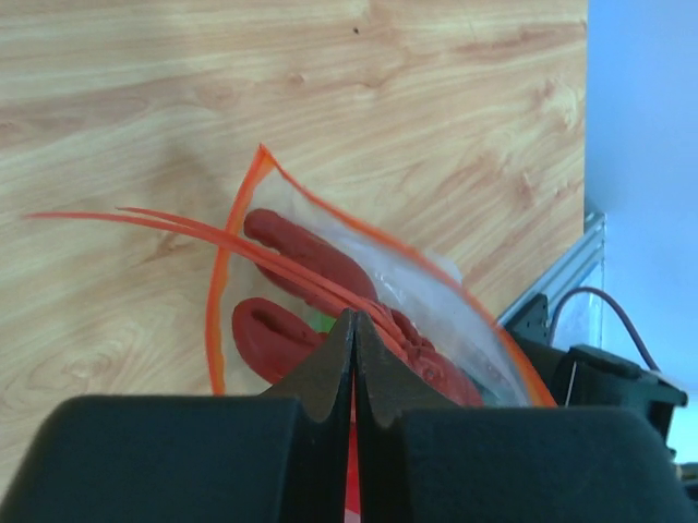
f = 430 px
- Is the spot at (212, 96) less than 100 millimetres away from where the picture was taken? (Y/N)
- N
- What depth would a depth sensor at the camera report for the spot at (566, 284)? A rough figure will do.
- 559 millimetres
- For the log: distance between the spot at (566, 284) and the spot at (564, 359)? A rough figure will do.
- 198 millimetres
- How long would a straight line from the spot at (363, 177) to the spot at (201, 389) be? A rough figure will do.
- 160 millimetres
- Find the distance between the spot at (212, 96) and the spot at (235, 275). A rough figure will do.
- 89 millimetres
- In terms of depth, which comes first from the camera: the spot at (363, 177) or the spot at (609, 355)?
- The spot at (363, 177)
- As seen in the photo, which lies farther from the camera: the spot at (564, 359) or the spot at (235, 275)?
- The spot at (564, 359)
